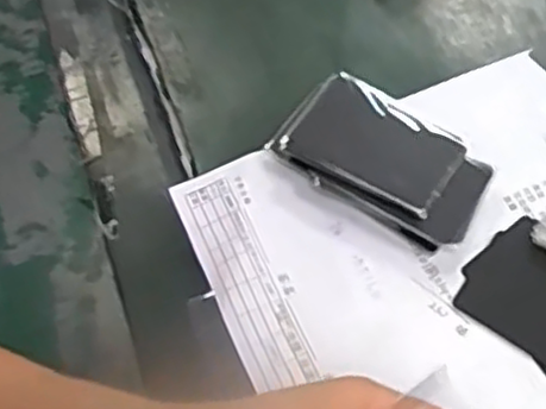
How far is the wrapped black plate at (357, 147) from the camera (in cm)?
45.2
